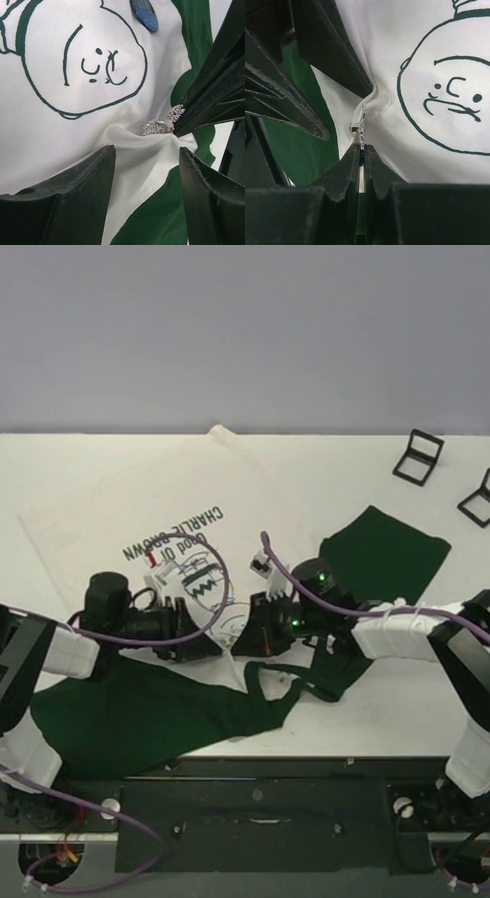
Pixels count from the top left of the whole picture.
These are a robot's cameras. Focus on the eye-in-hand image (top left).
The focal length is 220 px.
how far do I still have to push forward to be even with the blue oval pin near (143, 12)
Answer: 13.2 centimeters or so.
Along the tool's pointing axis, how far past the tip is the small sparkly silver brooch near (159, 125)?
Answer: 3.8 centimeters forward.
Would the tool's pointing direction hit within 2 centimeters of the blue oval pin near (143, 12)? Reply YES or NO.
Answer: NO
